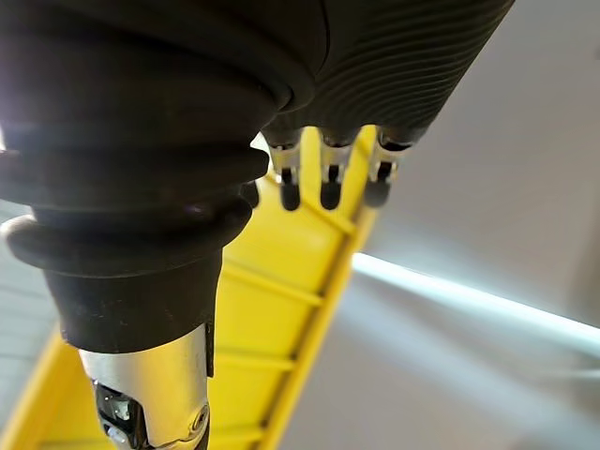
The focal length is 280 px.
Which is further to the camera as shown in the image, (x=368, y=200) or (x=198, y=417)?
(x=368, y=200)

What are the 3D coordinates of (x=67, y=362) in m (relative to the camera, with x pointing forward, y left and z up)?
(0.156, 0.125, -0.070)

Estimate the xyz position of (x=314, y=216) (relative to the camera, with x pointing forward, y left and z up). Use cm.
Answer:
(15.9, -1.2, 1.1)

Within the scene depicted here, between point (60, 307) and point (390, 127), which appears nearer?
point (60, 307)

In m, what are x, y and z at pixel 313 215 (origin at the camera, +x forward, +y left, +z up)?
(0.159, -0.012, 0.012)

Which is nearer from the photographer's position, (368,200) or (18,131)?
(18,131)

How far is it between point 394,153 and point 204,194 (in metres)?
0.104

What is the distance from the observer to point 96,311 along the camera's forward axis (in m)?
0.071

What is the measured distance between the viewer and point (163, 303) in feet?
0.247

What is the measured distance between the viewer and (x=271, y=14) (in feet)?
0.158

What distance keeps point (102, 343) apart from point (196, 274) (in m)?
0.031

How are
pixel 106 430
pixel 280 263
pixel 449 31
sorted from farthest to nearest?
pixel 280 263, pixel 106 430, pixel 449 31

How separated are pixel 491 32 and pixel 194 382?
13.5 cm

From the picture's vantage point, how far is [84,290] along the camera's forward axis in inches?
2.67

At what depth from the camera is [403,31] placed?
6.3 cm

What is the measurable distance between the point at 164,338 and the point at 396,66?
97 millimetres

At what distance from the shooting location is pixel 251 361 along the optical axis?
15.7cm

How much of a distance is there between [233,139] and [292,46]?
0.022 m

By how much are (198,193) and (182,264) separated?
0.061ft

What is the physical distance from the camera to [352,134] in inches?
4.51

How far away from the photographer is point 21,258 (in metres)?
0.063

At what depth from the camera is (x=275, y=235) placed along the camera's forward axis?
14.9 cm

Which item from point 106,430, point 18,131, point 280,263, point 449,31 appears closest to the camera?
point 18,131
